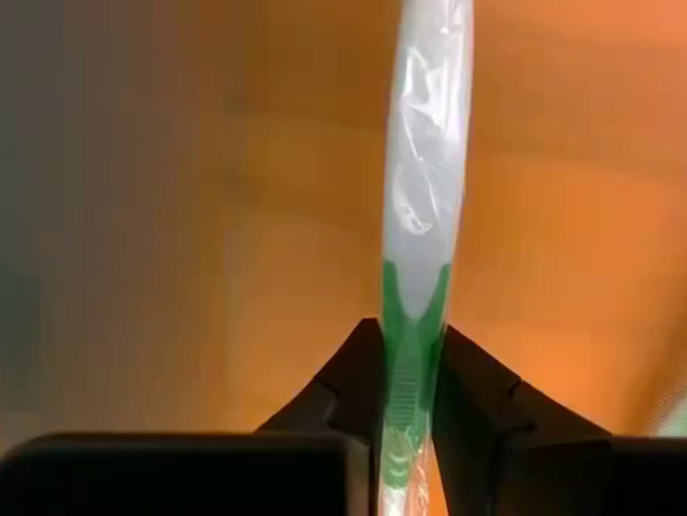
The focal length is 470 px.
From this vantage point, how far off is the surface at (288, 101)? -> Roughly 9.8 cm from the viewpoint.
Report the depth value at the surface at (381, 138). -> Approximately 10.0 cm.
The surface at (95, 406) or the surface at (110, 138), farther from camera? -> The surface at (95, 406) is deeper.
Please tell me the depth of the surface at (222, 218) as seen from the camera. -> Roughly 11.0 cm.
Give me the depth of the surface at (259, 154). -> Close to 10.3 cm.
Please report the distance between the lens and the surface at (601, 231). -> Close to 10.3 cm.
